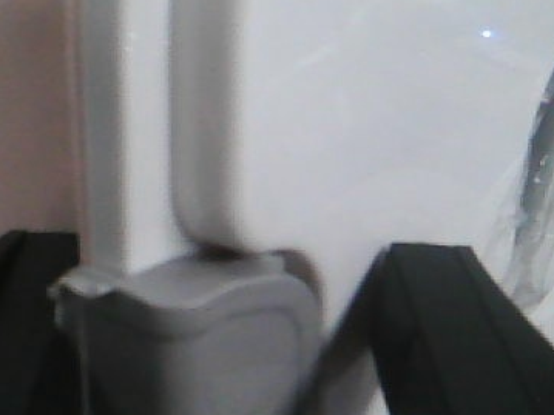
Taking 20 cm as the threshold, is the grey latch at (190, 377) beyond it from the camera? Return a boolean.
false
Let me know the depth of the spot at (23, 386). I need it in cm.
7.8 cm
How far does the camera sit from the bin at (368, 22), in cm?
9.9 cm
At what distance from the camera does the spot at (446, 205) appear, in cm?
13.4 cm
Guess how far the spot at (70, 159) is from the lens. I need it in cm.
9.0 cm
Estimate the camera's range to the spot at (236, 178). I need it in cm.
8.9 cm
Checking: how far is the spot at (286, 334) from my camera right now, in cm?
10.0 cm
